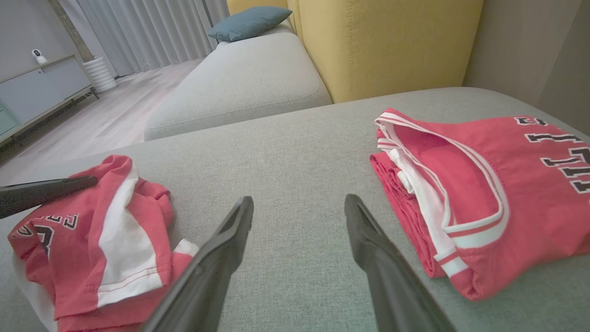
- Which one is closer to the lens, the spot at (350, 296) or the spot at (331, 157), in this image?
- the spot at (350, 296)
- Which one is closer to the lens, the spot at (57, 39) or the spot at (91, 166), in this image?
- the spot at (91, 166)
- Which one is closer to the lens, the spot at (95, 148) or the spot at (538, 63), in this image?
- the spot at (538, 63)
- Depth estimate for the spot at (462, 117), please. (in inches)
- roughly 12.8 in
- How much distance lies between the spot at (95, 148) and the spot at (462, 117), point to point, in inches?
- roughly 76.4 in
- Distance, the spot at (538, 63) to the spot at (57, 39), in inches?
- roughly 158.6 in
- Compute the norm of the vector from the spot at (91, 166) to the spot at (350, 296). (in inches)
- roughly 19.6 in
